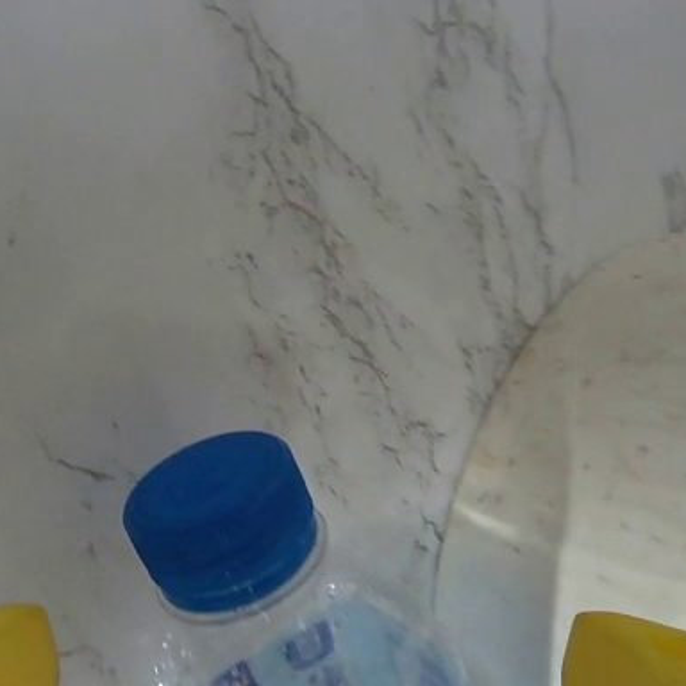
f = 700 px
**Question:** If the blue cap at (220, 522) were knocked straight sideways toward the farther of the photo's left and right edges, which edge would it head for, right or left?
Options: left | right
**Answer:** right

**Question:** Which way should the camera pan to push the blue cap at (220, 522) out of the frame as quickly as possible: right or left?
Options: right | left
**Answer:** right

